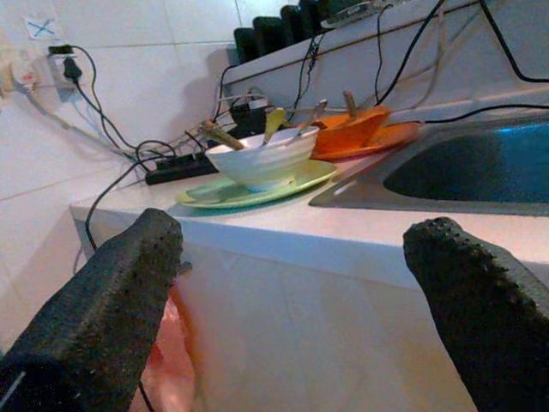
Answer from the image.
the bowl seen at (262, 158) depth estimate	41.9 centimetres.
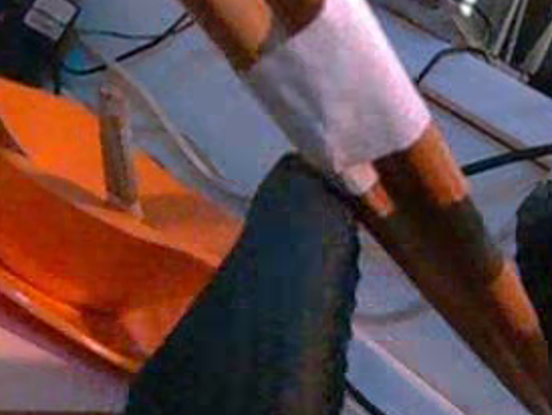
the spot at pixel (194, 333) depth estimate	7.3 centimetres.
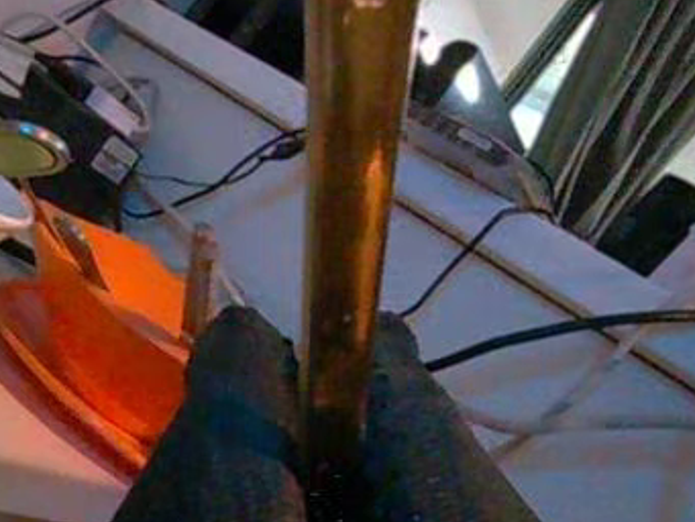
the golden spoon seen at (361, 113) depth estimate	6.0 centimetres.
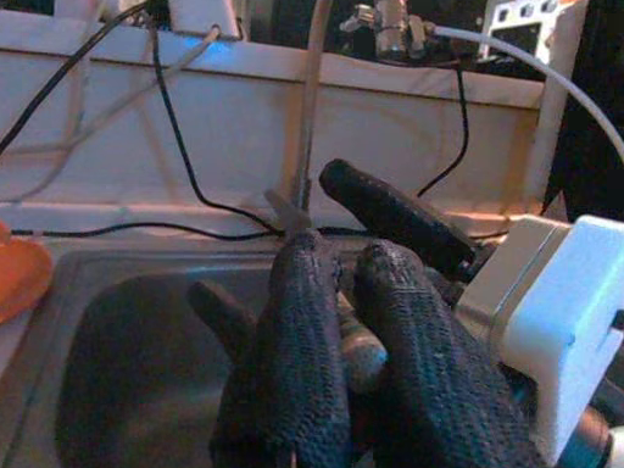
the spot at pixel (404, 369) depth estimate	6.5 centimetres.
